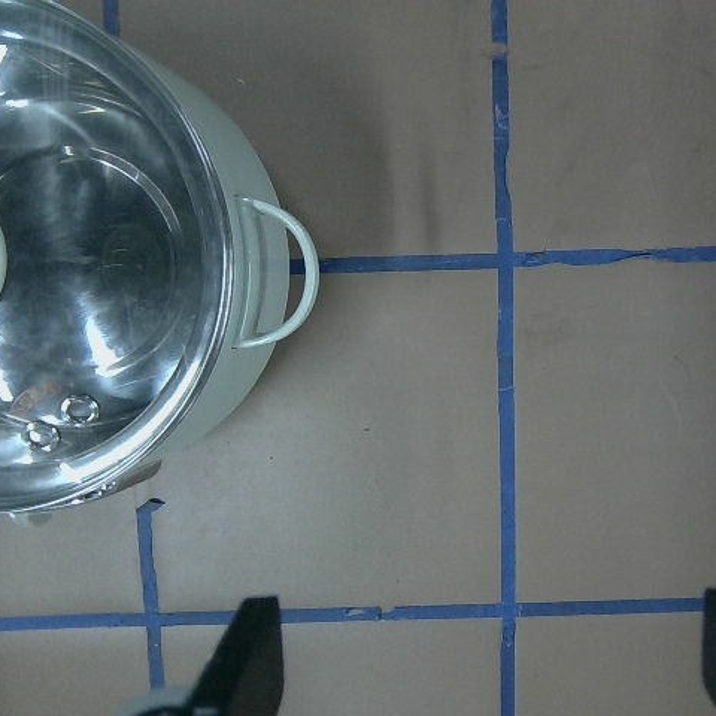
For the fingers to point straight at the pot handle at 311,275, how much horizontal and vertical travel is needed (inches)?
2.8 in to the left / 3.1 in up
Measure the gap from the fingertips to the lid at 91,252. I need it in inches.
13.9 in
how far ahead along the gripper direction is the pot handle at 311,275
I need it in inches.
7.2 in
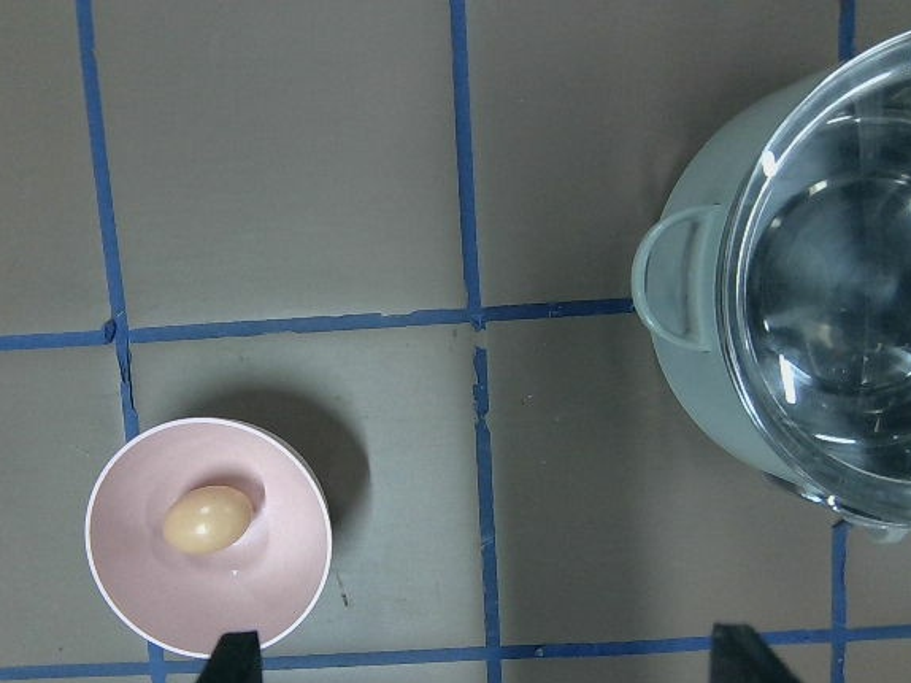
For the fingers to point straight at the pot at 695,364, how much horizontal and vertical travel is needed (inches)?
5.2 in to the right / 1.6 in up
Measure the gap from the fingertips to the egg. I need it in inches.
13.6 in
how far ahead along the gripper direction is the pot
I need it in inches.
9.6 in
